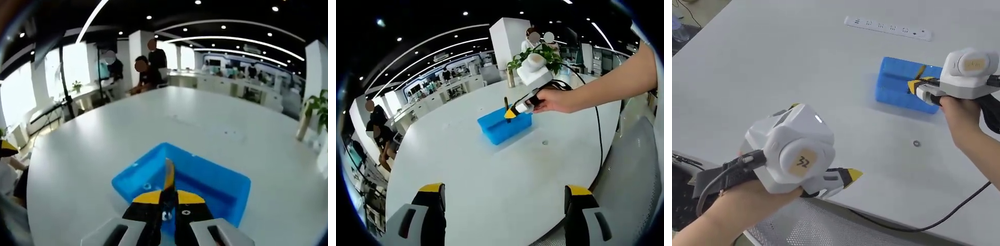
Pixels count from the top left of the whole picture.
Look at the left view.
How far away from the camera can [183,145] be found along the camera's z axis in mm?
292

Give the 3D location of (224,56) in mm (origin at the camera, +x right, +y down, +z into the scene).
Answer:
(2664, -3089, 4225)

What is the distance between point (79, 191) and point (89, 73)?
4255 mm

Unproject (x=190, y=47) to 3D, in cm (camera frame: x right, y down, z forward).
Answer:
(123.6, -365.3, 476.6)

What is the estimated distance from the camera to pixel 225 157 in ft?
0.782

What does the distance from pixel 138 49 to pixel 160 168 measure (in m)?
3.819

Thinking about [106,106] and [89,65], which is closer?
[106,106]

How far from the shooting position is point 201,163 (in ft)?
0.555

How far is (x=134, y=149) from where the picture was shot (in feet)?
0.935

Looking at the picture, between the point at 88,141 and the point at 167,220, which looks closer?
the point at 167,220

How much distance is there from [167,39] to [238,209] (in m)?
5.395

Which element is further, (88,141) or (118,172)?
(88,141)

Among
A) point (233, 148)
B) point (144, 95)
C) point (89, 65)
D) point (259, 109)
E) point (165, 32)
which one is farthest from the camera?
point (165, 32)

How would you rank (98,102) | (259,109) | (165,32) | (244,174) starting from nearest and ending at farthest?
(244,174) → (259,109) → (98,102) → (165,32)

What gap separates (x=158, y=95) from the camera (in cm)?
76.8

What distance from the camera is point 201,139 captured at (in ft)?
1.026

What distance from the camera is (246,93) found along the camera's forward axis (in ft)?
11.081

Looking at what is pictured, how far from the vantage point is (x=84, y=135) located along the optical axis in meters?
0.357

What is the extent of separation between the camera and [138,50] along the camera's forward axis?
3.101 m

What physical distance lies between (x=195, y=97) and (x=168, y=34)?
435.2cm

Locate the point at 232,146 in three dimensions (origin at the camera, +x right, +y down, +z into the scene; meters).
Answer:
(0.181, 0.059, 0.273)

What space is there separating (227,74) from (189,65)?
183.2 centimetres

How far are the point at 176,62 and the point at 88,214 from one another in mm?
5684
